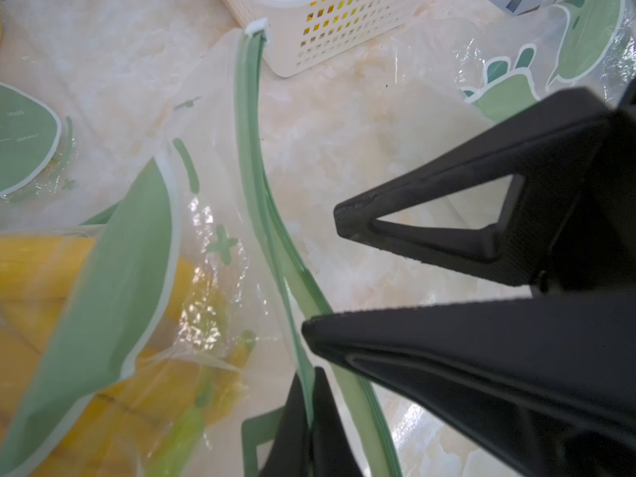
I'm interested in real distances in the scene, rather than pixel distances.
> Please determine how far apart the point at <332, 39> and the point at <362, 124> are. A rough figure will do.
~8 cm
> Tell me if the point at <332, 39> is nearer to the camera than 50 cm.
yes
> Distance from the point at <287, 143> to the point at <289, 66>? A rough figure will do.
~7 cm
